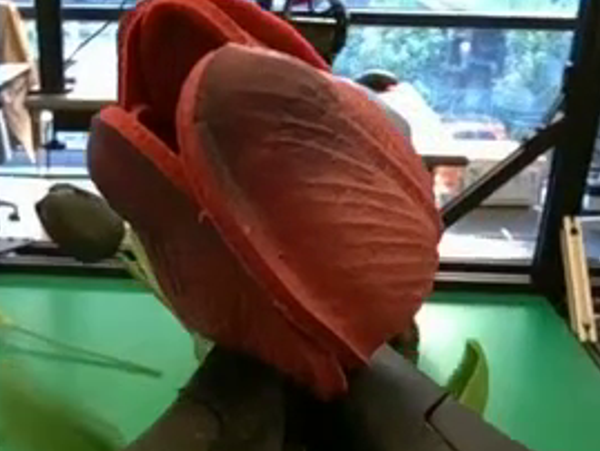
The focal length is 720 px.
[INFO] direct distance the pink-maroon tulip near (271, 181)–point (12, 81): 250.5 cm
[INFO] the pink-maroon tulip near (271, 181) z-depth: 8.5 cm
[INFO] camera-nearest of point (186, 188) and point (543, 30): Point (186, 188)
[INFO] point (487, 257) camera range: 103.2 cm
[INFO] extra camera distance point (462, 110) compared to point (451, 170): 246.1 cm
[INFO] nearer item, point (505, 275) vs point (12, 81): Point (505, 275)
